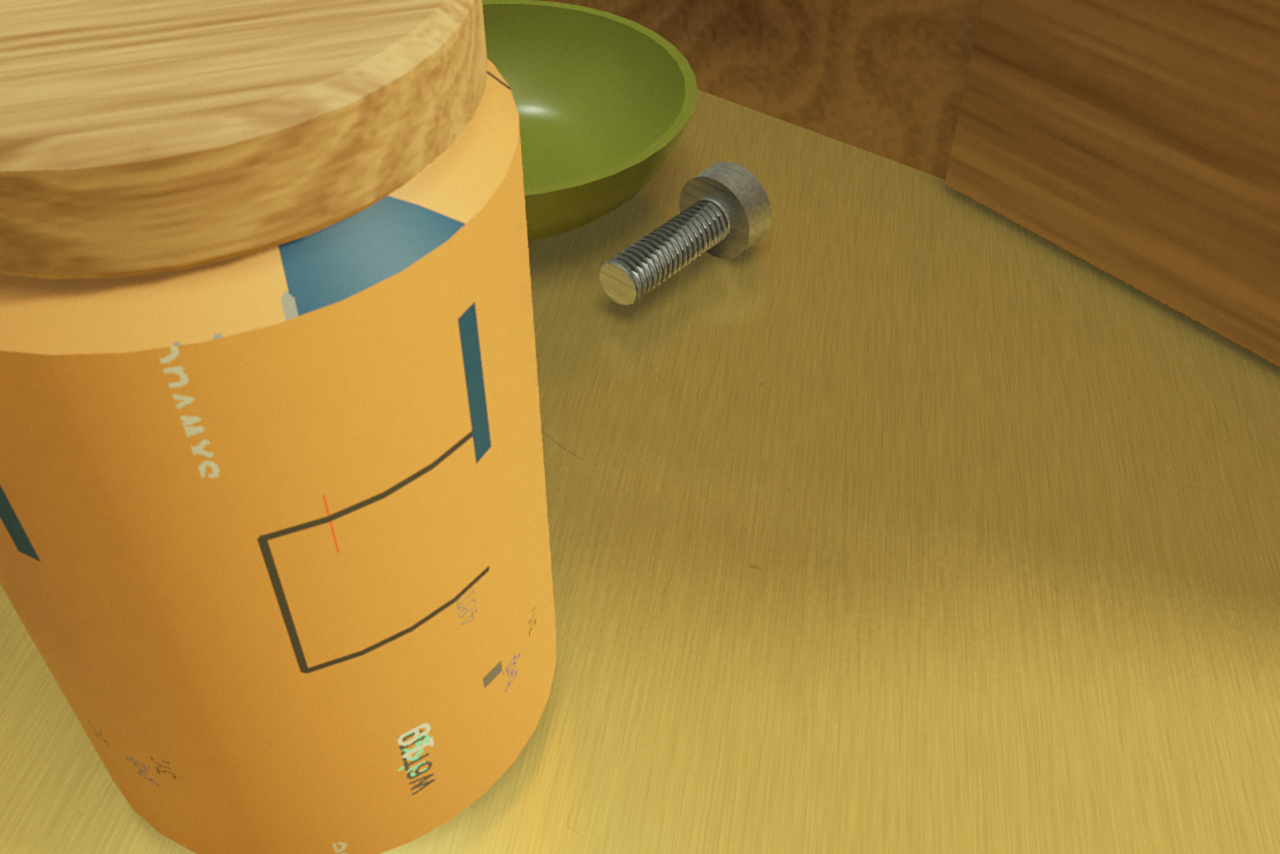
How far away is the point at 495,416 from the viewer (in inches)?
5.96

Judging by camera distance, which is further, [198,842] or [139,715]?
[198,842]

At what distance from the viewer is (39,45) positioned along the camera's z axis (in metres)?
0.116

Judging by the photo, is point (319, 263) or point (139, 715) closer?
point (319, 263)

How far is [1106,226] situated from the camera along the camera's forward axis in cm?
29.8

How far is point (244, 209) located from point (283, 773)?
0.291 feet

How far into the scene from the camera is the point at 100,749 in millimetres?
180

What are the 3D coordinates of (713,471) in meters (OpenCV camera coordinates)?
(0.016, 0.009, 0.257)

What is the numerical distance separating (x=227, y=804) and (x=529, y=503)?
0.201ft

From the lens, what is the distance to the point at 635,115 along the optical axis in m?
0.339

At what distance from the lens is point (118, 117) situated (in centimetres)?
10.6

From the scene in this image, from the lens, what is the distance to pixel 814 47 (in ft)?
1.124

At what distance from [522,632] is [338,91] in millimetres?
96

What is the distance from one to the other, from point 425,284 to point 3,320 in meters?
0.040

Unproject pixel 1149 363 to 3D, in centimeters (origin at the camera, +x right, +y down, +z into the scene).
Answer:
(12.0, -1.5, 28.3)

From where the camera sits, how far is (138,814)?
199 millimetres
